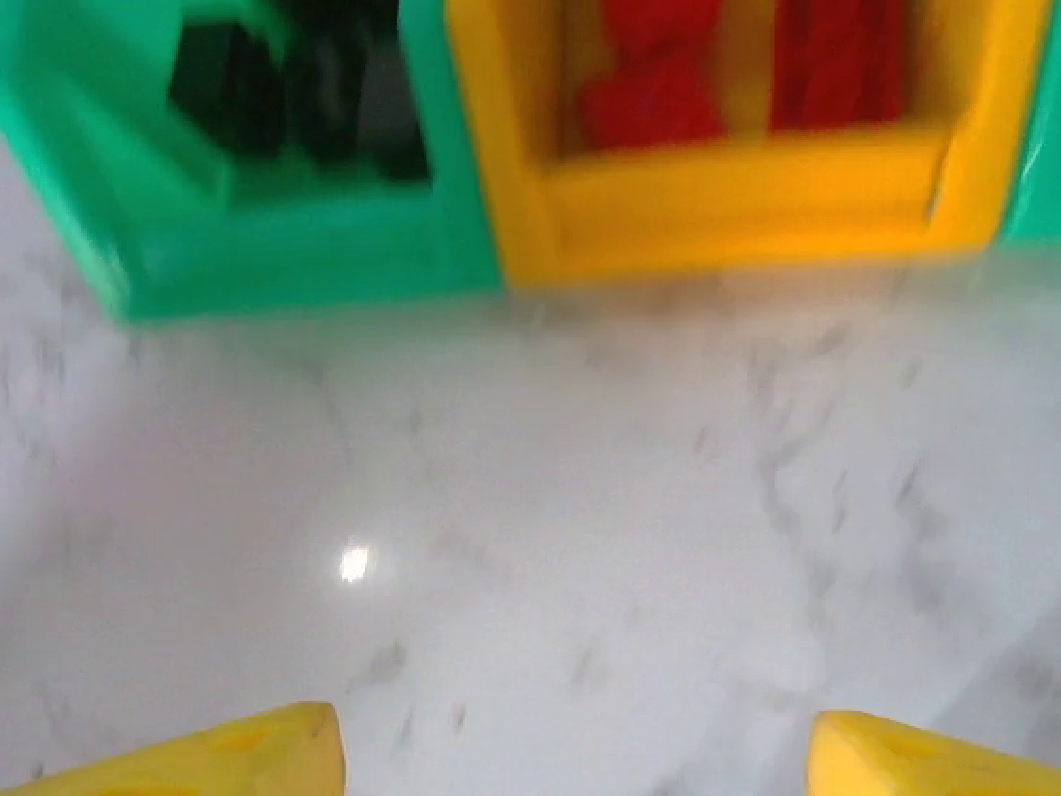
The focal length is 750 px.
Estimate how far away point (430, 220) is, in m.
0.187
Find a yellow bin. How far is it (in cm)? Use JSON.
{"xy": [921, 184], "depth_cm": 17.0}
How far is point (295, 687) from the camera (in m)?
0.215
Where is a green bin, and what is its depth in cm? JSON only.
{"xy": [178, 227], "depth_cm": 20.0}
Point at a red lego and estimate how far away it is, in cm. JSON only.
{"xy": [838, 48], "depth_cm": 19.9}
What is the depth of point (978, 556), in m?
0.188
